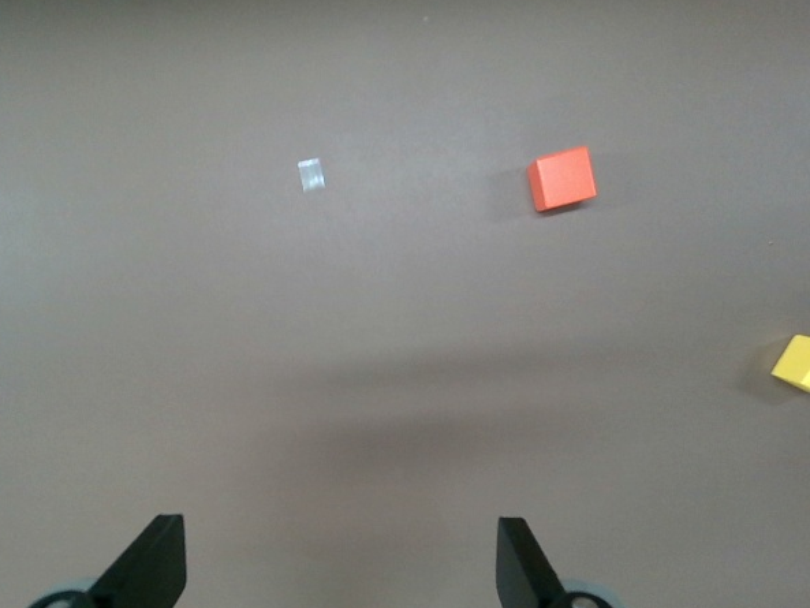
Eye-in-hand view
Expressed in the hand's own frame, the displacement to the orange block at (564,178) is 19.1 cm right, 17.5 cm up and 36.2 cm forward.
